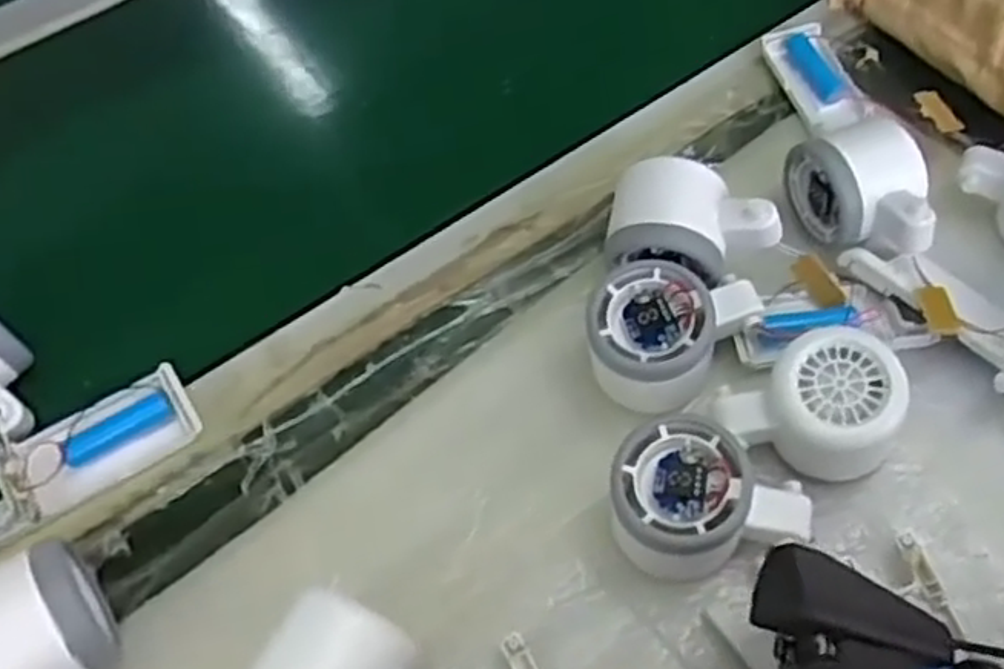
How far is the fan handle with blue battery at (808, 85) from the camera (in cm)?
57.1
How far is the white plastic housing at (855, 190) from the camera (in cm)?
49.4
